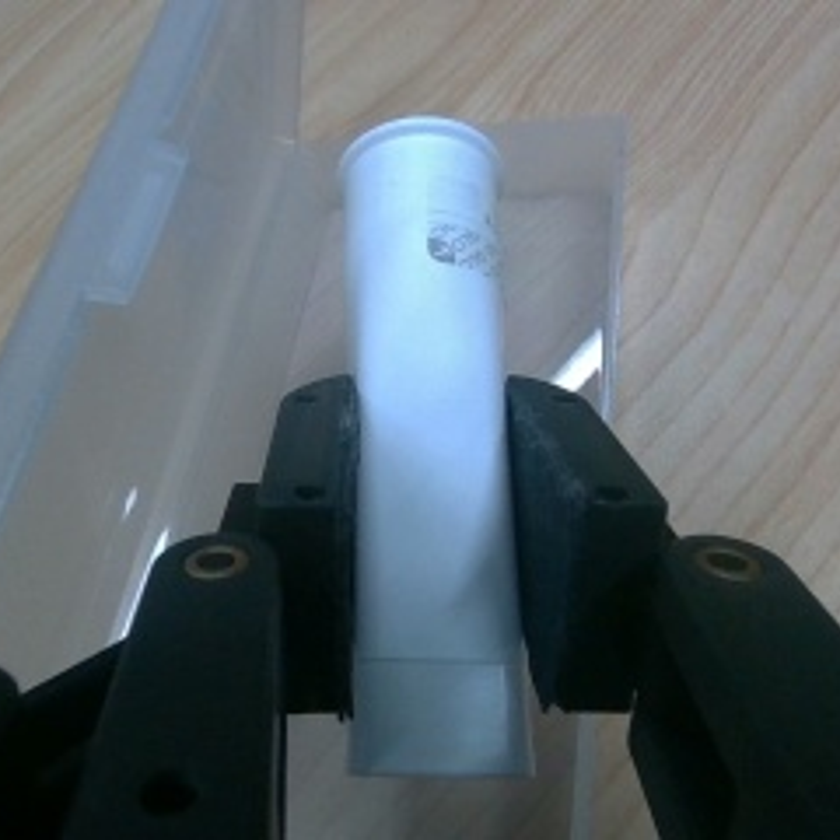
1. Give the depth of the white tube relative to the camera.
9.7 centimeters.
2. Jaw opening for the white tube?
roughly 1.8 centimeters
